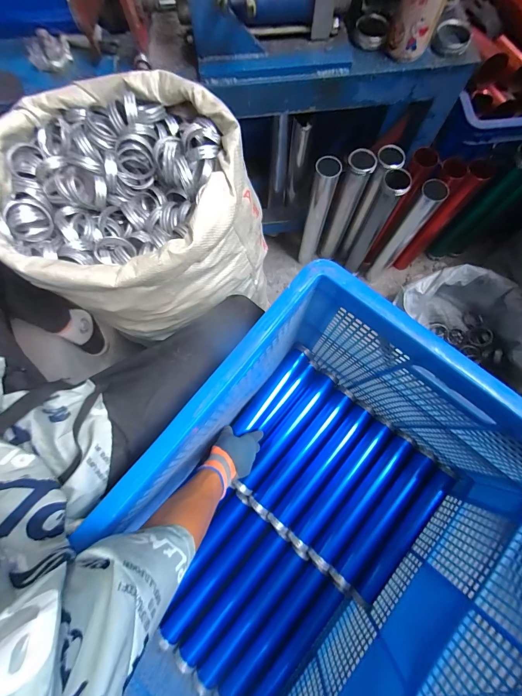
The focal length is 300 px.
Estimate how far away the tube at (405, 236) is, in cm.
77.3
